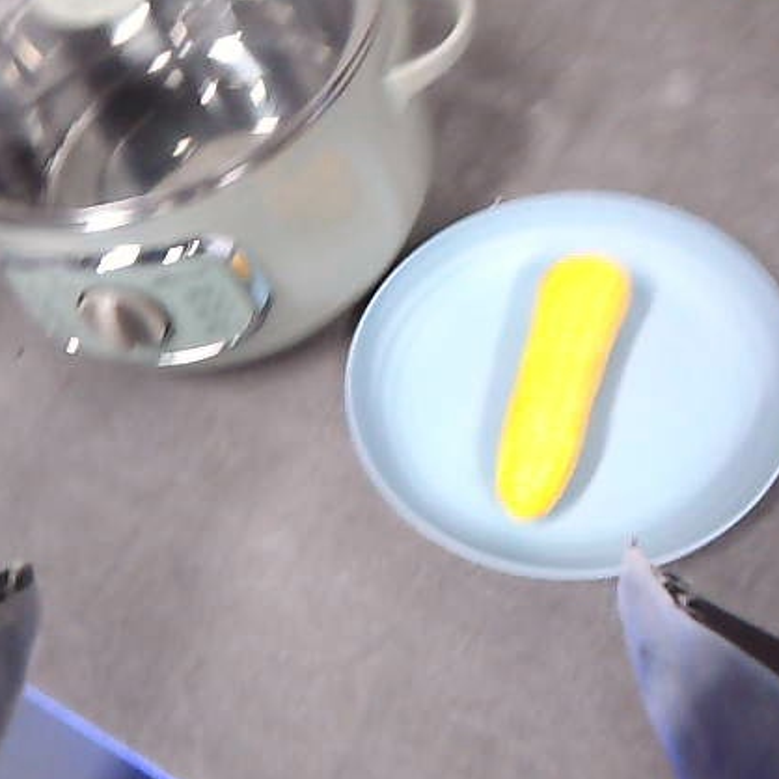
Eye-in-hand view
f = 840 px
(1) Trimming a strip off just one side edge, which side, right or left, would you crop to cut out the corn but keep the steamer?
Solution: right
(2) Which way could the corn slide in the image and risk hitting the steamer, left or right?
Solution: left
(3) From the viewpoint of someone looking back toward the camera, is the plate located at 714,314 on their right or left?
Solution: left
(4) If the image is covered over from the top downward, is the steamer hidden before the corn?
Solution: yes
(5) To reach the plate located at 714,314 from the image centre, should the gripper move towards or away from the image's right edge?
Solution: towards
